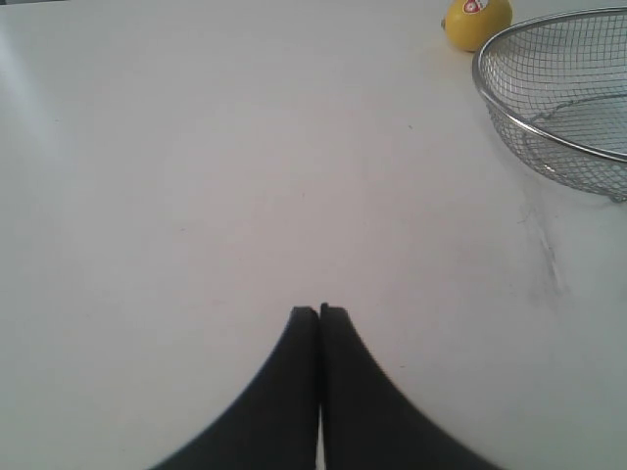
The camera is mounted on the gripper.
Question: Is the basket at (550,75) left or right of the robot hand?
Answer: Right.

Question: If you want to line up with the lemon, is it a left or a right move?
Answer: Right.

Question: How far forward along the approach axis does the basket sit relative to the gripper's fingertips in centimetres?
Answer: About 30.7 cm.

